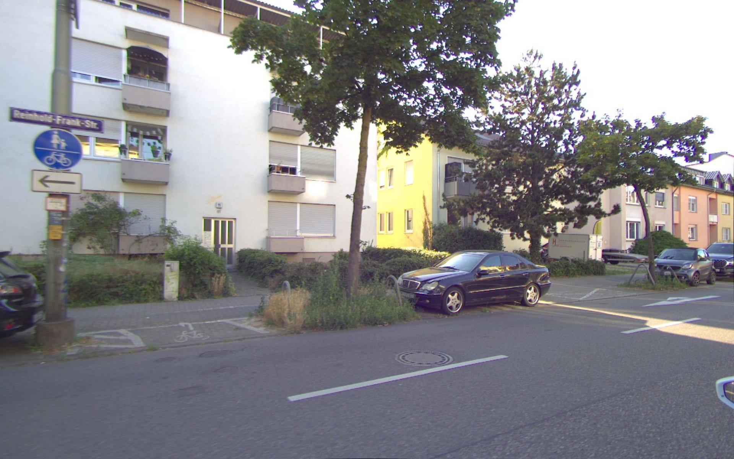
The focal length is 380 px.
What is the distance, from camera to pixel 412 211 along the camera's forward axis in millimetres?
24746

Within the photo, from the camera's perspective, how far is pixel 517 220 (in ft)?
61.5

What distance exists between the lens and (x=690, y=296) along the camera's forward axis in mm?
11578

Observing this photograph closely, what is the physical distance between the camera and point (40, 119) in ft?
45.7

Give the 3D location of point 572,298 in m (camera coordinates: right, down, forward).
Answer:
(5.94, 1.85, 10.99)

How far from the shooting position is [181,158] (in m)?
16.3

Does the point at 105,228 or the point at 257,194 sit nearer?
the point at 105,228

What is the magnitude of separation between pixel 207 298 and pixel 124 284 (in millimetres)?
1903

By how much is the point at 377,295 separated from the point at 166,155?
1238 centimetres

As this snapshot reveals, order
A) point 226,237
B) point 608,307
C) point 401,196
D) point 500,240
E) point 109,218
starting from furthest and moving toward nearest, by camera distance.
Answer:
point 401,196, point 500,240, point 226,237, point 109,218, point 608,307

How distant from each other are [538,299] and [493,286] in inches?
84.2

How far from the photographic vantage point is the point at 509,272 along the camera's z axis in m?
9.37

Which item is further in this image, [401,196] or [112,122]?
[401,196]

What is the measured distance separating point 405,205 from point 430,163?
3454 millimetres

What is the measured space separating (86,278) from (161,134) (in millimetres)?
10274

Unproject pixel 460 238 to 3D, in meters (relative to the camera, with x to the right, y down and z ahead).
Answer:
(5.00, 0.32, 20.87)

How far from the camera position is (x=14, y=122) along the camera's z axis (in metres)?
13.5

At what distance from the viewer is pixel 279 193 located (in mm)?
18435

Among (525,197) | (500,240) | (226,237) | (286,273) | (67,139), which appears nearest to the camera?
(67,139)

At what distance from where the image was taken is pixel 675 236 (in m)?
40.2

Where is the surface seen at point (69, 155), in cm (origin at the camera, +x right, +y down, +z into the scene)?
(-455, -112, 571)

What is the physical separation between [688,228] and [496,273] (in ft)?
153

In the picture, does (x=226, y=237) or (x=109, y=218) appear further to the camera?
(x=226, y=237)
